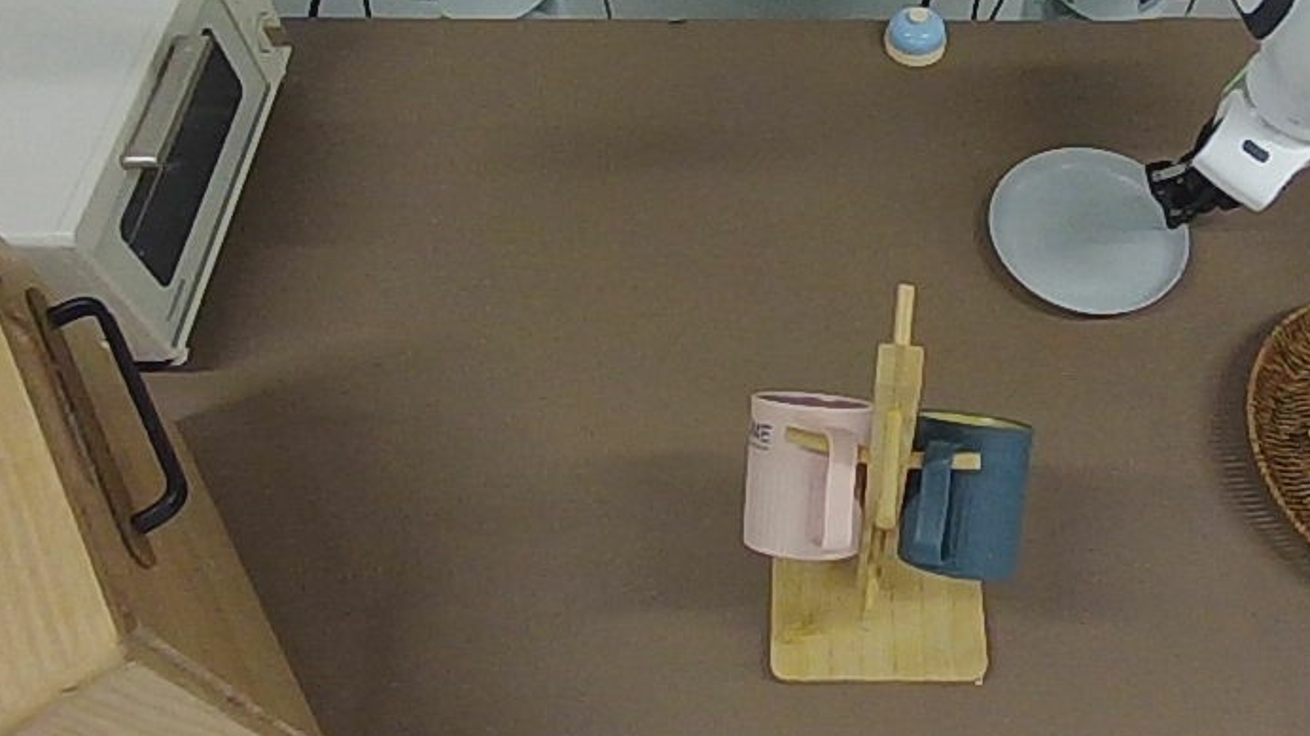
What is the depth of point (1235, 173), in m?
0.882
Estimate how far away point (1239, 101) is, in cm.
89.5
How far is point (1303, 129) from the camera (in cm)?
86.5
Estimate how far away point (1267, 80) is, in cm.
86.7
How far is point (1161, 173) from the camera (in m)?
1.006
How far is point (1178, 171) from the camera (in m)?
0.999
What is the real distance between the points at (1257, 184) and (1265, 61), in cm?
9.3
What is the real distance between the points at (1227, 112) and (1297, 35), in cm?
9.1
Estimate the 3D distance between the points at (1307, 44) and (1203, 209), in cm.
26.5
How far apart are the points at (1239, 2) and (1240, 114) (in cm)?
8.5
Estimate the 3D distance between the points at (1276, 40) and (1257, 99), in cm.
4.7
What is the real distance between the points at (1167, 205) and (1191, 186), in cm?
3.2
